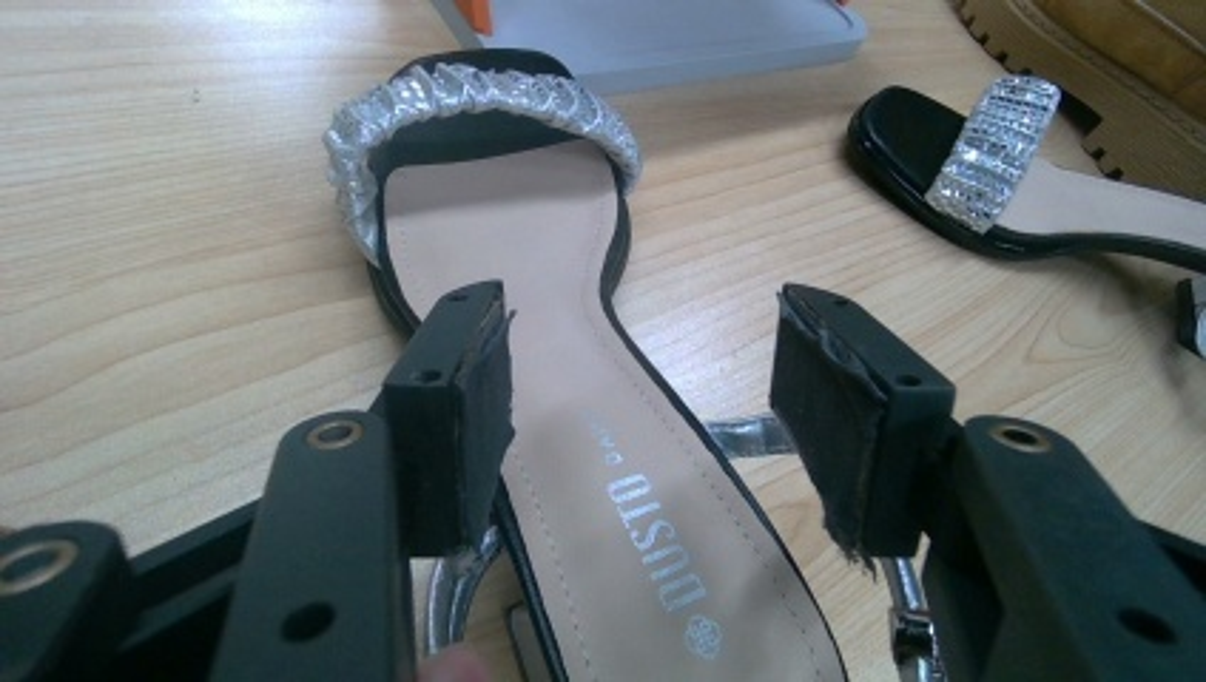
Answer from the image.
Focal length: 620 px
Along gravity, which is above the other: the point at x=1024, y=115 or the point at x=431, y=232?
The point at x=1024, y=115
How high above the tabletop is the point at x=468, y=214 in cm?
About 1.7 centimetres
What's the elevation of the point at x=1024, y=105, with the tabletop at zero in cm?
About 4.7 centimetres
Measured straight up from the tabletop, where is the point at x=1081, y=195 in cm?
About 2.2 centimetres
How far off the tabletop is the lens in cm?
About 16.3 centimetres
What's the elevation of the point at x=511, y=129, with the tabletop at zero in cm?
About 2.1 centimetres
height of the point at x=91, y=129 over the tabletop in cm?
About 0.0 centimetres
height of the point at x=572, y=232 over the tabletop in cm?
About 1.9 centimetres
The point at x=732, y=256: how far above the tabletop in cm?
About 0.0 centimetres
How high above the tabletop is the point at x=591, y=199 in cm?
About 1.9 centimetres
